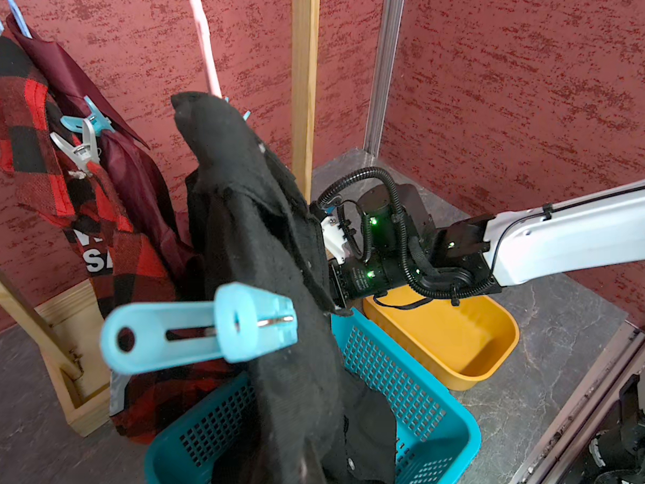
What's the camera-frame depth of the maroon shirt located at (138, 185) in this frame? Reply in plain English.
Seen from the camera, the maroon shirt located at (138, 185) lies at a depth of 11.6 in.
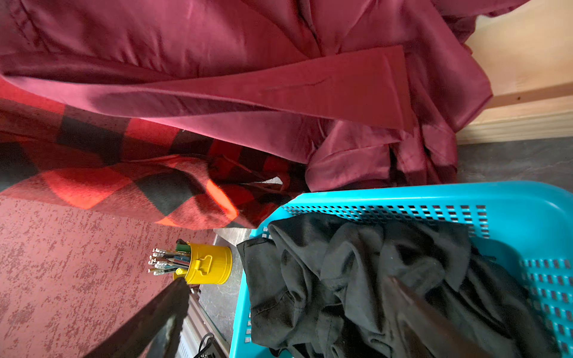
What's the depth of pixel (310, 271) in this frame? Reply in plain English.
Seen from the camera, pixel (310, 271) lies at a depth of 10.8 in.
